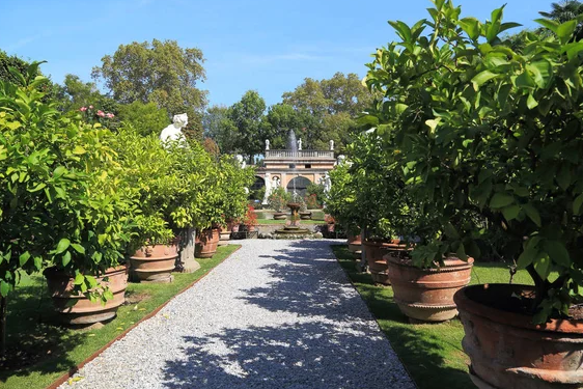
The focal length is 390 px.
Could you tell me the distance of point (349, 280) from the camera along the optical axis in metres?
7.71

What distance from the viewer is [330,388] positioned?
3.38 meters

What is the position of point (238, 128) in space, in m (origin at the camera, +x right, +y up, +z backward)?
(-7.09, 8.84, -51.46)

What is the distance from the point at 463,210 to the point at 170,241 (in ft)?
19.6

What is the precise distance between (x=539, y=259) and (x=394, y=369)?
256 cm

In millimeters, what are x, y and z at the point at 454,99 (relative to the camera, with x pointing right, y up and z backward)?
(783, 457, -1840)

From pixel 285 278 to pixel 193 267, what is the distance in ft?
7.24

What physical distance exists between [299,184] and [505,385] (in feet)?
136

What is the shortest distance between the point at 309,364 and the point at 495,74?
11.0 ft

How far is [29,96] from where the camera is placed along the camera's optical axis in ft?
9.55

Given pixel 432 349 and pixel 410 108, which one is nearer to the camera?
pixel 410 108

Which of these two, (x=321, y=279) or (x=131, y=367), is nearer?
(x=131, y=367)

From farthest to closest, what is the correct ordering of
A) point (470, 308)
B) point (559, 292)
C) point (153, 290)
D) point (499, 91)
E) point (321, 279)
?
1. point (321, 279)
2. point (153, 290)
3. point (470, 308)
4. point (559, 292)
5. point (499, 91)

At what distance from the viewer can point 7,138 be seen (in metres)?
2.63

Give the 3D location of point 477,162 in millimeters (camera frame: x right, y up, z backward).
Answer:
(1007, 174, -2078)

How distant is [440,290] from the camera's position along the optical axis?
4657mm

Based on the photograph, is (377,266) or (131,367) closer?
(131,367)

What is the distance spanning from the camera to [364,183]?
6907 millimetres

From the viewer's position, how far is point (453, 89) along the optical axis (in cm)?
176

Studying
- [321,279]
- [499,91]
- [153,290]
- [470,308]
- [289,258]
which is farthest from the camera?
[289,258]

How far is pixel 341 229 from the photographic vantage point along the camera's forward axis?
427 inches

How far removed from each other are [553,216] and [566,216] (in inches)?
2.2

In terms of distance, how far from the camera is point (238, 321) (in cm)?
529
